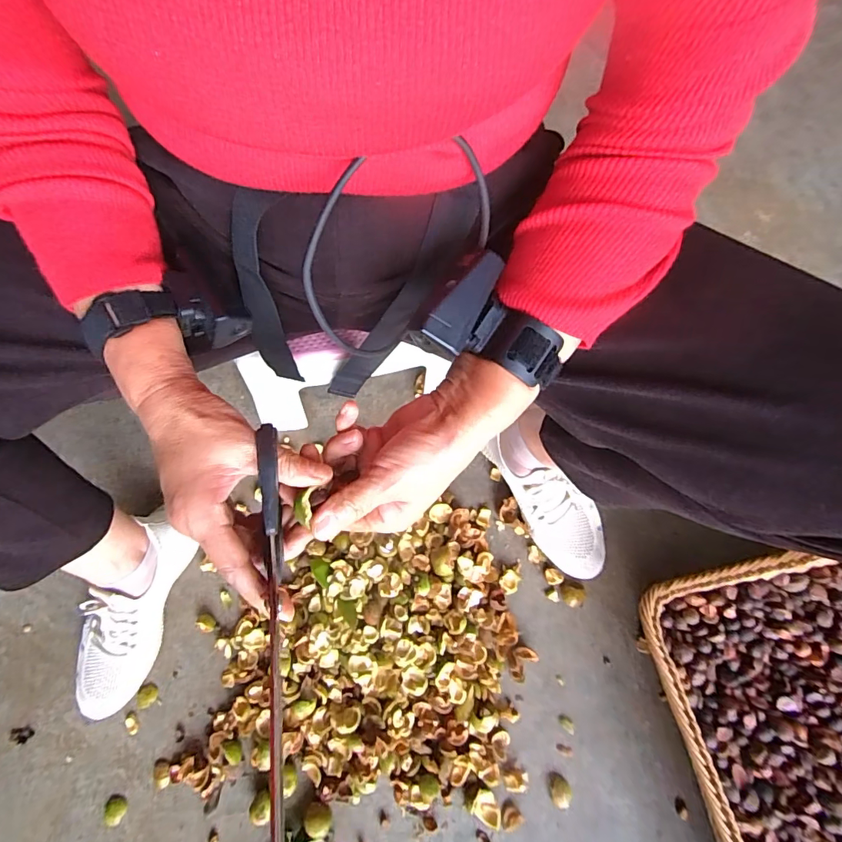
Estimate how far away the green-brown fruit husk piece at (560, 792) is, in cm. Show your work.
Opposite edges: (554, 771), (564, 810)
Physical span ≈ 4.7 cm
Span in the image = √((564 − 554)² + (810 − 771)²) = 40 px
Focal length ≈ 450 px
Depth = focal length × physical span / span in the image = 450 × 4.7 / 40 = 52.9 cm
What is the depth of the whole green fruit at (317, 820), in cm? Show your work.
Opposite edges: (317, 800), (317, 839)
Physical span ≈ 4.4 cm
Span in the image = 839 − 800 = 39 px
Depth = focal length × physical span / span in the image = 450 × 4.4 / 39 = 50.8 cm
